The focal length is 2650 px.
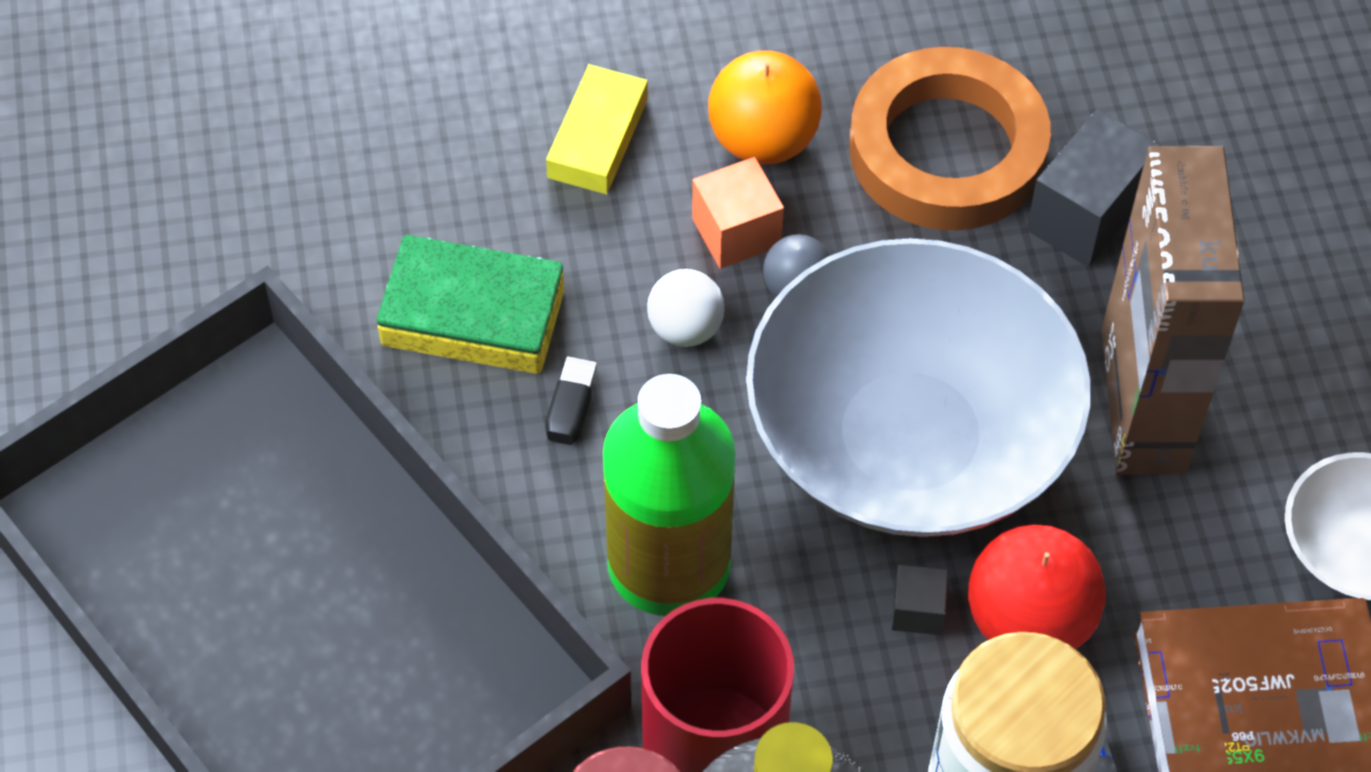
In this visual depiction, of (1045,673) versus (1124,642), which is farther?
(1124,642)

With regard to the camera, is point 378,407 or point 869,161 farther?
point 869,161

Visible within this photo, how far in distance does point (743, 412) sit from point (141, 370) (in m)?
0.330

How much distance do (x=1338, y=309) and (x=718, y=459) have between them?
415mm

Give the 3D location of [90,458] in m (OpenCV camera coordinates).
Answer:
(-0.325, 0.039, 1.448)

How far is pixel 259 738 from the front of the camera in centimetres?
136.3

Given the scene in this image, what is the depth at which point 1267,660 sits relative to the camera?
1366 millimetres

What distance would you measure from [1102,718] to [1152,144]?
418 mm

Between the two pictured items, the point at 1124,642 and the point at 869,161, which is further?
the point at 869,161

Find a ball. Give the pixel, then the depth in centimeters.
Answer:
(685,308), 145.8 centimeters

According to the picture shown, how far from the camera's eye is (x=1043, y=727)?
1.209 metres

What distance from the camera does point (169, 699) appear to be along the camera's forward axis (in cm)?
137.4

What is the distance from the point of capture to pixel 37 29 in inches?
63.26

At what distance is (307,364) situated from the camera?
1480 millimetres

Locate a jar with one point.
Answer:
(1021, 709)

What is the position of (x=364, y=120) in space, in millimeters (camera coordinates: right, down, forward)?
(-190, -158, 1573)

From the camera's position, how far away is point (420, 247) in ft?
4.898

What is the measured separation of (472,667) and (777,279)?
0.280m

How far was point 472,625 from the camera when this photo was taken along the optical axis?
139.7 centimetres
